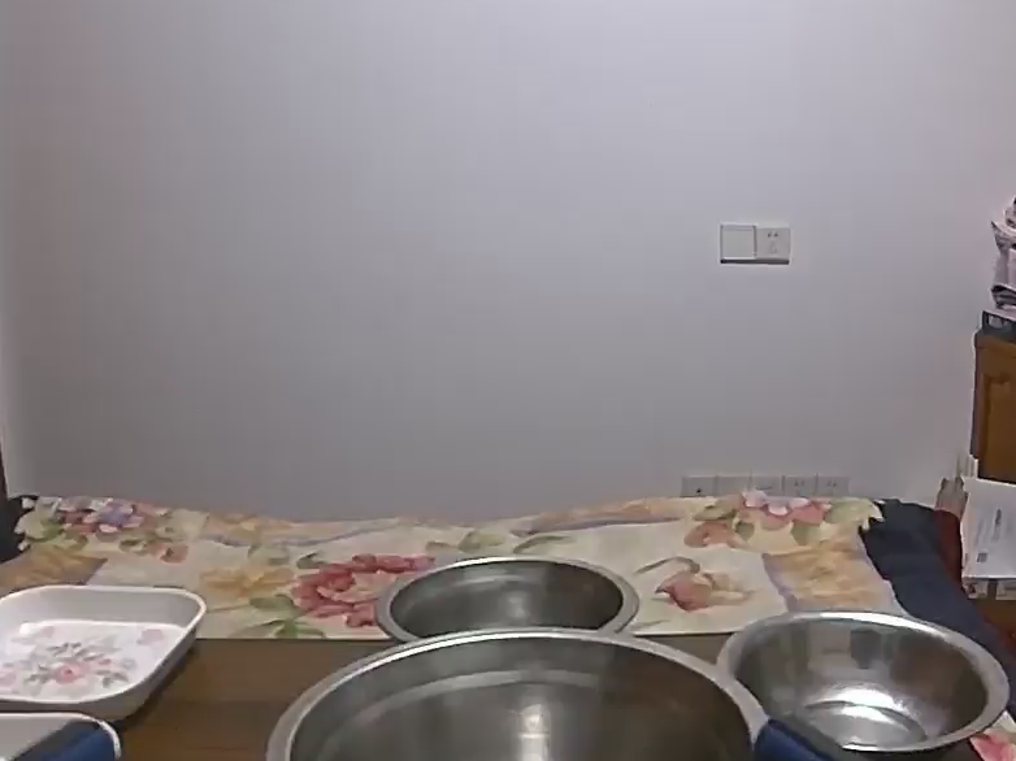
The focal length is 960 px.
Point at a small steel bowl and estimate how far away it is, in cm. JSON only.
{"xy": [468, 595], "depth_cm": 52.9}
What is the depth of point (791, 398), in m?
2.246
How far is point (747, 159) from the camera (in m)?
2.097
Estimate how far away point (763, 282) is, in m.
2.178
